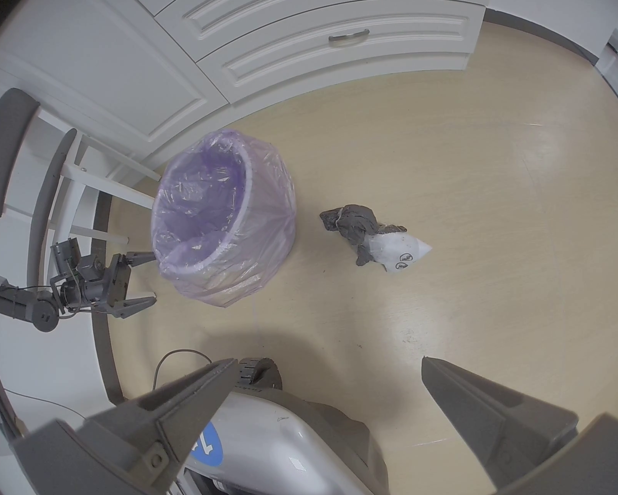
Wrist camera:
Can you tell how far the surface at (208, 141) is from the camera? Answer: about 296 millimeters
Determine the distance from the surface at (382, 201) to the surface at (427, 410). Answer: about 504 millimeters
Say the depth of the surface at (173, 175). Answer: about 322 millimeters
Estimate the distance from the camera to the surface at (489, 287). Answer: about 333 millimeters
How far would I have to move to get from the surface at (486, 297) to the surface at (312, 286) in a straight line? Answer: about 403 millimeters
How far apart are the surface at (208, 141) and the surface at (173, 175) in real space, point to point? Answer: about 96 millimeters
At what distance from the camera does the surface at (427, 410) appear? Answer: about 321 millimeters
i need the depth for the surface at (486, 297) Answer: about 332 millimeters
